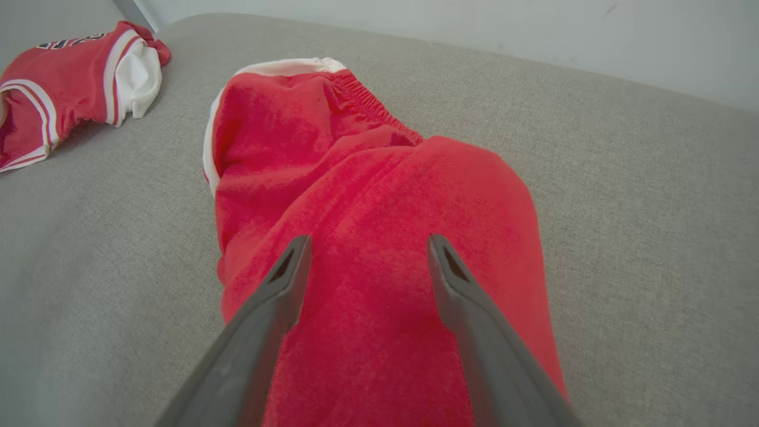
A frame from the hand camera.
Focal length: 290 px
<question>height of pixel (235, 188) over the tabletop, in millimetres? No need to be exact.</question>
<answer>47 mm</answer>
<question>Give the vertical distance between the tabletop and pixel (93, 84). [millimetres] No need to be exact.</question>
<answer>34 mm</answer>
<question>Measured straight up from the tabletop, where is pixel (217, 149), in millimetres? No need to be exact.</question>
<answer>57 mm</answer>
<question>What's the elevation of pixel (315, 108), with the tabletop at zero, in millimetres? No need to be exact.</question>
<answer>72 mm</answer>
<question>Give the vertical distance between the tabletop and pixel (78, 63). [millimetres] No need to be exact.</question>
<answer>43 mm</answer>
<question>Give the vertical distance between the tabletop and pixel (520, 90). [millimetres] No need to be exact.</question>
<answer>0 mm</answer>
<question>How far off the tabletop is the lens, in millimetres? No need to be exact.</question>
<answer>165 mm</answer>
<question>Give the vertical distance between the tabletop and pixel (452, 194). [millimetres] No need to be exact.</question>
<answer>55 mm</answer>
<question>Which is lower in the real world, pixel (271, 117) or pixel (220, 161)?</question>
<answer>pixel (220, 161)</answer>
